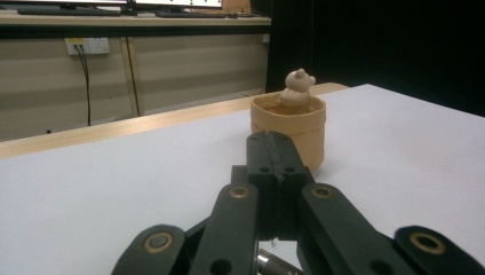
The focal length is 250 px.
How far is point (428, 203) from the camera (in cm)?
23.9
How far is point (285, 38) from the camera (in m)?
1.313
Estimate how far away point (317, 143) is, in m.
0.250
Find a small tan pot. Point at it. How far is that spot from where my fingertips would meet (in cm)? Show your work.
Where the fingertips would meet: pixel (265, 151), depth ~ 11.2 cm
Small tan pot: pixel (299, 123), depth ~ 22.3 cm
Forward = object depth - fingertip depth = 22.3 - 11.2 = 11.1 cm
Right of the fingertips ~ 4.1 cm
Down from the fingertips ~ -1.9 cm
Total distance = sqrt(forward**2 + right**2 + down**2) = sqrt(11.1**2 + 4.1**2 + (-1.9)**2) = 12.0 cm
